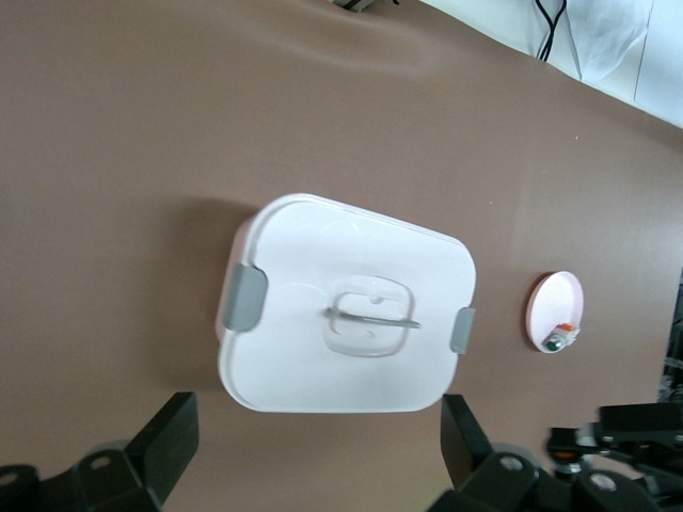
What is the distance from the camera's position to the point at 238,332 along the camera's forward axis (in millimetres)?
413

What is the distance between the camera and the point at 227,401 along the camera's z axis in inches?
22.71

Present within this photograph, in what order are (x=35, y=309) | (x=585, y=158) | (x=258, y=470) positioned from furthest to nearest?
(x=585, y=158), (x=258, y=470), (x=35, y=309)

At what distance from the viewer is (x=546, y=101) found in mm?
820

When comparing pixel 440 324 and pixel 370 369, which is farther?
pixel 440 324

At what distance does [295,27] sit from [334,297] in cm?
37.1

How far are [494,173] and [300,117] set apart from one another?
1.306 ft

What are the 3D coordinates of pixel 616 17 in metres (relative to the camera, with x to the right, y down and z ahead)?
(0.591, -0.529, 0.894)

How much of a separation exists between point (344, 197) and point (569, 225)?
0.573 m

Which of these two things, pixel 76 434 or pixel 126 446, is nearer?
pixel 126 446

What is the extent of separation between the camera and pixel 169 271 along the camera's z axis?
516 millimetres

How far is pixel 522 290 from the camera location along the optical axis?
2.811ft

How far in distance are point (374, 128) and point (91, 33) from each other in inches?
14.71

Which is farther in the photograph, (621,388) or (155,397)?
(621,388)

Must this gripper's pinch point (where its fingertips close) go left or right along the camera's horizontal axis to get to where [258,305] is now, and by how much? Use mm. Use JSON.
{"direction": "left", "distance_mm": 76}

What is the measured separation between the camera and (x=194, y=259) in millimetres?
529

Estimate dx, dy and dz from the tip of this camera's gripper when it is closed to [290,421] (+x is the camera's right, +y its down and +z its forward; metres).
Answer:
(-0.072, 0.184, 0.465)

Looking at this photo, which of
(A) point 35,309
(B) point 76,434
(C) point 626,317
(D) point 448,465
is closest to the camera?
(D) point 448,465

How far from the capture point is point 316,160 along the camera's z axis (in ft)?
1.948

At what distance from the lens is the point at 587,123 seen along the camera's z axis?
0.894 m

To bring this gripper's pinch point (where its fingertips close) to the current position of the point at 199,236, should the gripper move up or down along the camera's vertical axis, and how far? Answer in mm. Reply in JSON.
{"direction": "up", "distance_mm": 93}

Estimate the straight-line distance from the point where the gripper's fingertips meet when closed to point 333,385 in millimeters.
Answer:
321

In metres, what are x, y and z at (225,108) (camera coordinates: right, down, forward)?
(-0.151, -0.194, 0.523)

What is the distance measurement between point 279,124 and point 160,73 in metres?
0.153

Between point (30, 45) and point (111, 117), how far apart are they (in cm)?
9.3

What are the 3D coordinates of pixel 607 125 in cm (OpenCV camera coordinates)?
(59.6, -30.7, 93.0)

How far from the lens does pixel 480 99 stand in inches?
28.85
